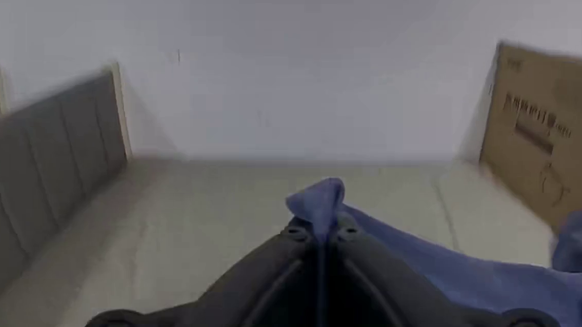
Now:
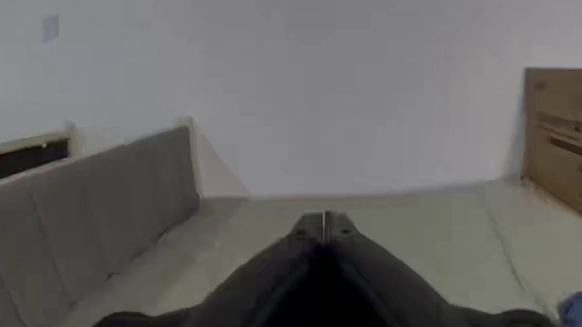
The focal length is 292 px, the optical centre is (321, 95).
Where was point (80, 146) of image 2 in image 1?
[6, 93]
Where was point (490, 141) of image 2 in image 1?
[451, 117]
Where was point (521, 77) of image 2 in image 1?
[494, 51]
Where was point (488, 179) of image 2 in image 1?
[442, 158]
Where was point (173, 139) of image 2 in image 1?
[98, 88]
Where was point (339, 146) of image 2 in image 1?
[281, 106]
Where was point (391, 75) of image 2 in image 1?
[348, 30]
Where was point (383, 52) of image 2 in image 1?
[342, 2]
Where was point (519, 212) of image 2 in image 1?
[475, 204]
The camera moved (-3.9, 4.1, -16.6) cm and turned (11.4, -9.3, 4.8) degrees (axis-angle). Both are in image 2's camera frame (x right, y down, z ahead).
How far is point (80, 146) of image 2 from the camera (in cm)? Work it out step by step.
Same point in image 1: (6, 93)
Lens distortion: too large to triangulate
Depth ≈ 133.6 cm
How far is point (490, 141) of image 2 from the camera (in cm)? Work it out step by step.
Same point in image 1: (451, 117)
Lens distortion: too large to triangulate
Depth ≈ 113.0 cm
